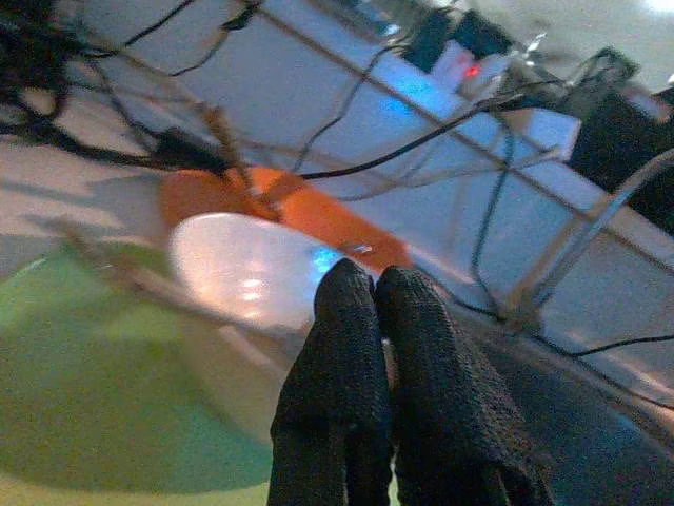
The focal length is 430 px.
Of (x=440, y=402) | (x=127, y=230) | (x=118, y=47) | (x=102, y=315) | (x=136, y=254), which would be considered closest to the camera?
(x=440, y=402)

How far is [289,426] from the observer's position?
6.3 cm

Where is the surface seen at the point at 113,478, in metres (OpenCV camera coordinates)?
(-0.075, 0.074, 0.140)

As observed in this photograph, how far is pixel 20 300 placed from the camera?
178mm

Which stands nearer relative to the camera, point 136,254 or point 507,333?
point 136,254

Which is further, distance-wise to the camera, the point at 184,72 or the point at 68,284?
the point at 184,72

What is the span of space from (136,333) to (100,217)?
14.1 centimetres

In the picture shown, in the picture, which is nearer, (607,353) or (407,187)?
(407,187)

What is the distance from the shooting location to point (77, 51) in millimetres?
474

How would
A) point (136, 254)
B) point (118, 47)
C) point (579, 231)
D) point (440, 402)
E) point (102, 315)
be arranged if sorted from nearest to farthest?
point (440, 402) → point (102, 315) → point (136, 254) → point (118, 47) → point (579, 231)

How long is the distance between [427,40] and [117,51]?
0.381m

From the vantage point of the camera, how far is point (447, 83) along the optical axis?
56.4 cm

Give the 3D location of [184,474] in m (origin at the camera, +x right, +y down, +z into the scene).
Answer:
(-0.056, 0.080, 0.155)

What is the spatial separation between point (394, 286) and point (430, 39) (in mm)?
559

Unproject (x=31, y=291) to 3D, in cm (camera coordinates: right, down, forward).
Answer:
(-13.5, 1.6, 18.6)

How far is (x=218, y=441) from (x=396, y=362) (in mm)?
130

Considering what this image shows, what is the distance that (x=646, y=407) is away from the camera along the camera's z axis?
0.656 metres

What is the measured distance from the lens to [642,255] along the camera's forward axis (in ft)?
1.993

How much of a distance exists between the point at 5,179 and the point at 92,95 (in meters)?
0.260

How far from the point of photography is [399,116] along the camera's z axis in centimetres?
51.8

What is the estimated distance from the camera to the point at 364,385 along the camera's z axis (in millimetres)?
61

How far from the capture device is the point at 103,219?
0.983 feet

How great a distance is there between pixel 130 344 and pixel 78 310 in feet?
0.092
